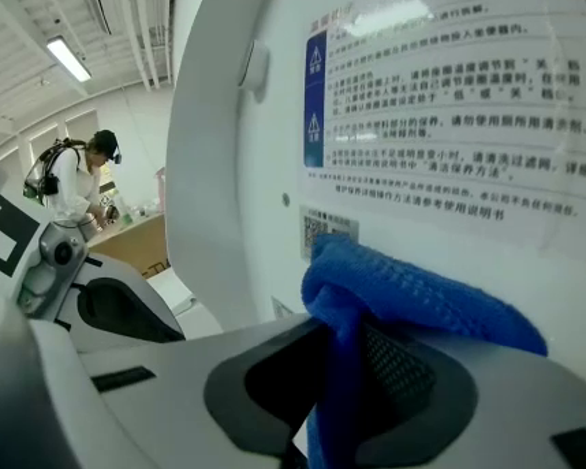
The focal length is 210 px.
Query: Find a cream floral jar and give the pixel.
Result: I can't answer that: there isn't a cream floral jar in the photo.
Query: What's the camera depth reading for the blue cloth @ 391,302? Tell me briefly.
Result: The camera is separated from the blue cloth @ 391,302 by 8.6 centimetres.
